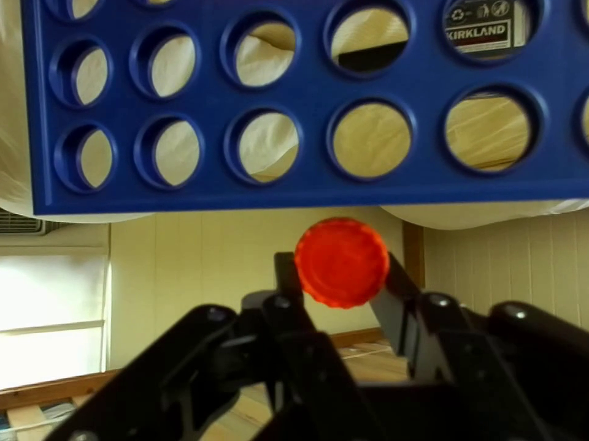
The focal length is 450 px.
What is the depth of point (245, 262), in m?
1.621
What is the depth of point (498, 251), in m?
1.772
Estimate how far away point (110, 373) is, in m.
1.290
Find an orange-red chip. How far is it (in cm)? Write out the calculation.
Location: (342, 258)
Edges: (299, 275), (386, 249)
Size in pixels = sqrt((386 - 299)^2 + (275 - 249)^2) = 91 px
True size ≈ 3.0 cm
Distance from the camera = focal length * true size / size in pixels = 450 * 3.0 / 91 = 14.8 cm
